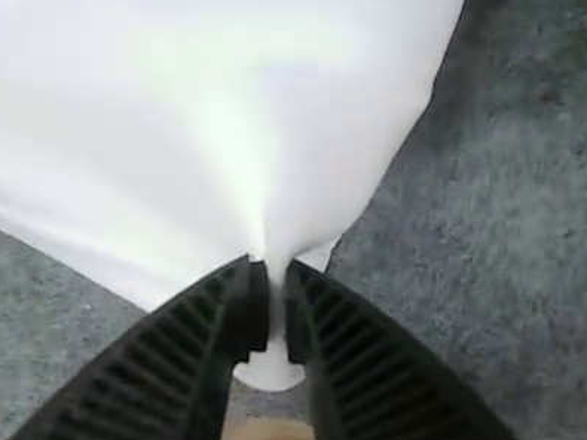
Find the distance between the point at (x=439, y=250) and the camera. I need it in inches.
around 6.8 in

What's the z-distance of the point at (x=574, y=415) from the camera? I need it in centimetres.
around 19.8 cm

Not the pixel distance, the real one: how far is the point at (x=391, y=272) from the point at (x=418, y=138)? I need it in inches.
around 1.5 in

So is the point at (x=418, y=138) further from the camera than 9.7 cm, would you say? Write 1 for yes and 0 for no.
1

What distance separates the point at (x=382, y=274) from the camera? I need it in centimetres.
around 17.8 cm

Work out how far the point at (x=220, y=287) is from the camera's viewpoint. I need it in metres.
around 0.122 m

